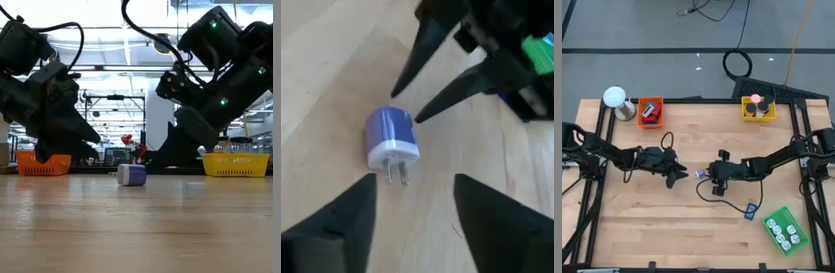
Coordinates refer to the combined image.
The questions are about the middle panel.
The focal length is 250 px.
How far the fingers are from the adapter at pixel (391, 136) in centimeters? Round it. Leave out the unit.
5
